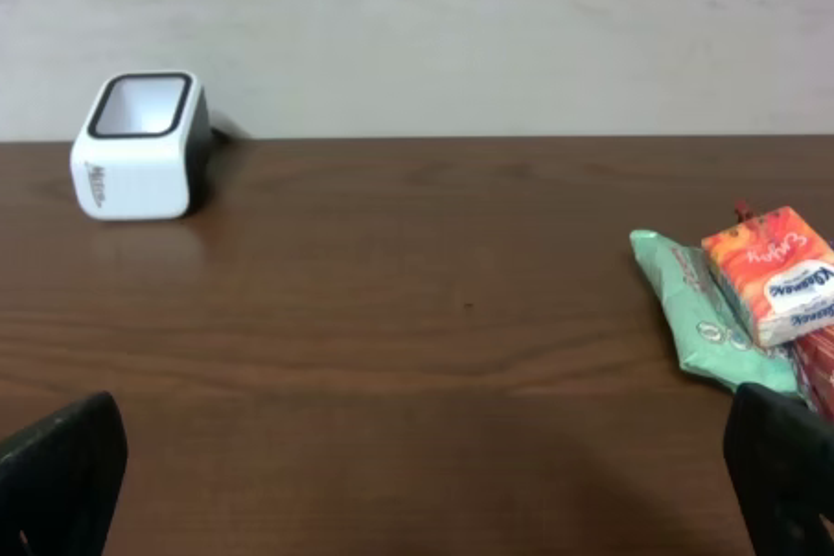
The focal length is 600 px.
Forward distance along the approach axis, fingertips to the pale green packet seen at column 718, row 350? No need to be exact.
approx. 19 cm
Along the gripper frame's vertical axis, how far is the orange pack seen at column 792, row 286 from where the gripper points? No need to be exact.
down 8 cm
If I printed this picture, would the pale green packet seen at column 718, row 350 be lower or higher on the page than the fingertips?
higher
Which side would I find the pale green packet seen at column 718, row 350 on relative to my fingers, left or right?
right
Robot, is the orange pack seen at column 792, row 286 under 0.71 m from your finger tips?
yes
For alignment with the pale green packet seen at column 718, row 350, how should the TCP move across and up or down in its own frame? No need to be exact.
right 16 cm, then down 12 cm
